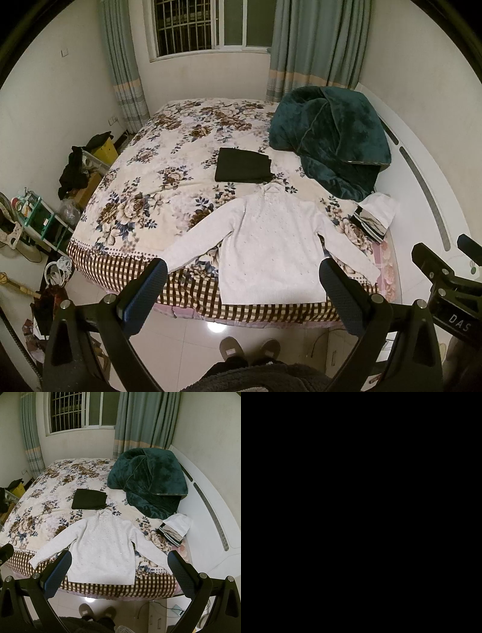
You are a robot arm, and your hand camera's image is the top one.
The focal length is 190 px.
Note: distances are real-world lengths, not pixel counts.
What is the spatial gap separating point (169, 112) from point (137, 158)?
0.62m

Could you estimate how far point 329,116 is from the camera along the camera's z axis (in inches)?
37.69

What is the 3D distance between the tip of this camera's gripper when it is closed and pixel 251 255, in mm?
599

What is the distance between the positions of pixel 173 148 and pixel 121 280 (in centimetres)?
84.4

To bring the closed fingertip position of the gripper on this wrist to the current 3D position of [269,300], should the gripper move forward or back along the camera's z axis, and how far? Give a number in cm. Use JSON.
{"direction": "forward", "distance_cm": 47.5}

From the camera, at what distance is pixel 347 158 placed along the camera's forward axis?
91.0cm

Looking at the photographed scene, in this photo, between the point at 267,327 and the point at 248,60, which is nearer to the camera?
the point at 267,327

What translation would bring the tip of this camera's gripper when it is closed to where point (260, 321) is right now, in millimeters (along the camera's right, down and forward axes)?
(75, 407, 471)

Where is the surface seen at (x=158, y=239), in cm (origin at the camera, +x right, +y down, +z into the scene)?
(-36.1, 15.0, 75.3)

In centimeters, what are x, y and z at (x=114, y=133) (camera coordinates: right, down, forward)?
(-158.5, -90.6, 177.9)

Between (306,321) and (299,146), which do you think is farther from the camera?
(299,146)

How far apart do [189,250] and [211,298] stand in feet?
0.70

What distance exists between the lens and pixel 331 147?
956 mm

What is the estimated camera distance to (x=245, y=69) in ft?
4.66

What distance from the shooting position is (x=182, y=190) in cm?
90.5

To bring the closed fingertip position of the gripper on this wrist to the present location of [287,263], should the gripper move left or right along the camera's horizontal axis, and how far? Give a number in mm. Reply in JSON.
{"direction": "right", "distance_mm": 183}

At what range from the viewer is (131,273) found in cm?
65.4

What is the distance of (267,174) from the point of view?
3.139ft

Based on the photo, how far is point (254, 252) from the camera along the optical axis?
2.338 ft

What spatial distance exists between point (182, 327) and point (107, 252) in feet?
2.01

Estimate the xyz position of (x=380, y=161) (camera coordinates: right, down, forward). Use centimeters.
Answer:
(81.9, -25.9, 83.4)

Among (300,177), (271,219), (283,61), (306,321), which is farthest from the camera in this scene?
(283,61)

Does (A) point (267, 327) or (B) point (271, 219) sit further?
(B) point (271, 219)

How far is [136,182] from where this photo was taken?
0.94m

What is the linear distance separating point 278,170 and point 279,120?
356 mm

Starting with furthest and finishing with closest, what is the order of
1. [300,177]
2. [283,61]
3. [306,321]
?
1. [283,61]
2. [300,177]
3. [306,321]

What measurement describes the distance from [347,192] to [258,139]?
0.65 meters
